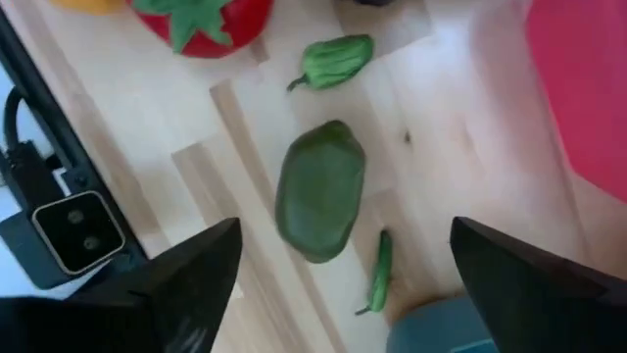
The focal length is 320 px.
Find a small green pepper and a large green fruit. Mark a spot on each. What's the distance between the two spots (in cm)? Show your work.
Small green pepper: pixel (336, 58), depth ~ 16.4 cm
Large green fruit: pixel (320, 182), depth ~ 15.8 cm
Offset across the image ~ 6.4 cm
Depth offset = 16.4 - 15.8 = 0.6 cm
Distance = sqrt(offset across the image**2 + depth offset**2) = sqrt(6.4**2 + 0.6**2) = 6.4 cm
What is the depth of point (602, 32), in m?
0.113
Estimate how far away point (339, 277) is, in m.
0.216
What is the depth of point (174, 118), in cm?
20.1
